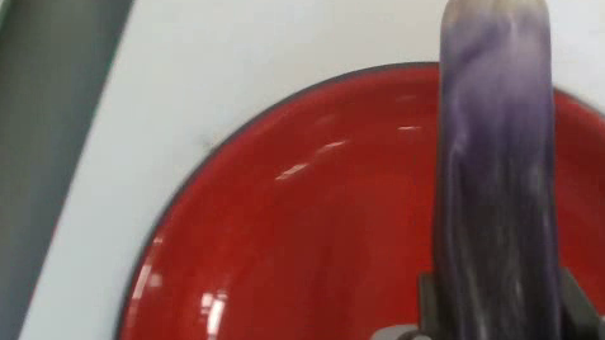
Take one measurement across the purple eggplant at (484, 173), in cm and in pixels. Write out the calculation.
Real span ≈ 2.5 cm
Edges: (438, 176), (553, 170)
Apparent span = √((553 − 438)² + (176 − 170)²) = 115 px
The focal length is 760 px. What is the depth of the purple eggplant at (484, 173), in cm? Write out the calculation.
Distance from the camera = focal length × real span ÷ apparent span = 760 × 2.5 ÷ 115 = 16.5 cm
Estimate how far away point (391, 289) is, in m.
0.336
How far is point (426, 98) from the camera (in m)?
0.347
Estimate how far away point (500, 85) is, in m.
0.168
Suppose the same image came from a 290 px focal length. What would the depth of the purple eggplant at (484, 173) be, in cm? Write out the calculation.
Distance from the camera = focal length × real span ÷ apparent span = 290 × 2.5 ÷ 115 = 6.3 cm
